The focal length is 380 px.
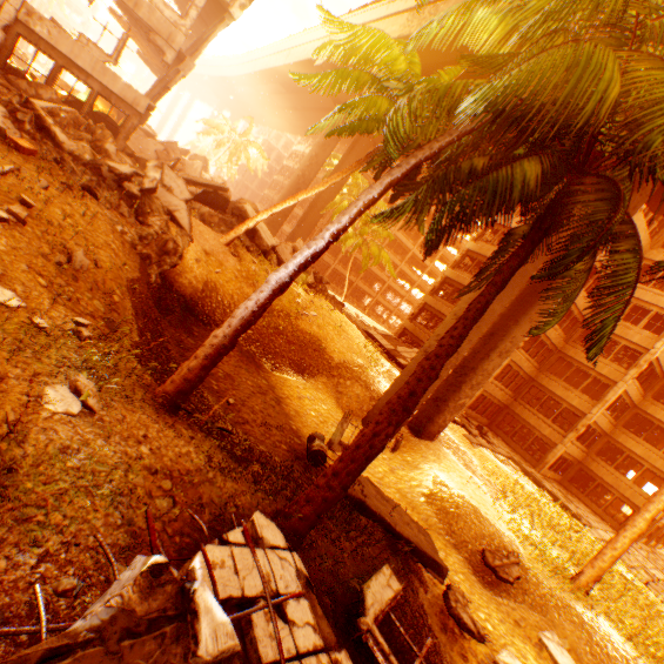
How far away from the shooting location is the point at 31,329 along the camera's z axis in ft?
15.9

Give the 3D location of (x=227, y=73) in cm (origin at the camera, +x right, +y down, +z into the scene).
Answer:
(-1572, -3837, 5682)

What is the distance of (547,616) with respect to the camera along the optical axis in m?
11.1

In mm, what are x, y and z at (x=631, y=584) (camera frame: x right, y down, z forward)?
(13791, 11708, 17542)

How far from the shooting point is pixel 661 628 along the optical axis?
14814 mm

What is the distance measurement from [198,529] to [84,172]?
11571 millimetres

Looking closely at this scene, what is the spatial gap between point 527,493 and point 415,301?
45.7 m

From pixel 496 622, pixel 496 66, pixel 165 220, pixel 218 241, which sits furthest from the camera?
pixel 218 241

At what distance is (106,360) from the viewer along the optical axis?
5634 millimetres

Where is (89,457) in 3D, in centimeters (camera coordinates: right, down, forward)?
(-247, 129, 368)

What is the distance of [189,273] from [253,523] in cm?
1176

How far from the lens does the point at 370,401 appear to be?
19.4 metres

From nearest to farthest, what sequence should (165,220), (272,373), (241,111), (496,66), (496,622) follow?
(496,66) < (496,622) < (165,220) < (272,373) < (241,111)

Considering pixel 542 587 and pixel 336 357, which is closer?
pixel 542 587

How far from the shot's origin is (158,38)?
52.7ft

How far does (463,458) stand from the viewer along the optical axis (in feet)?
63.7

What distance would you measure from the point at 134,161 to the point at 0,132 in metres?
9.37

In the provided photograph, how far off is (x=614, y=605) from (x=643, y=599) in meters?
4.74

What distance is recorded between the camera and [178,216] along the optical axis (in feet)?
49.7

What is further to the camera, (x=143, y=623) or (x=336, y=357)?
(x=336, y=357)

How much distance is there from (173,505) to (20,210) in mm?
6502

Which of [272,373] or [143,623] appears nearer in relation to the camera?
[143,623]

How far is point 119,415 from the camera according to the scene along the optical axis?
4843mm
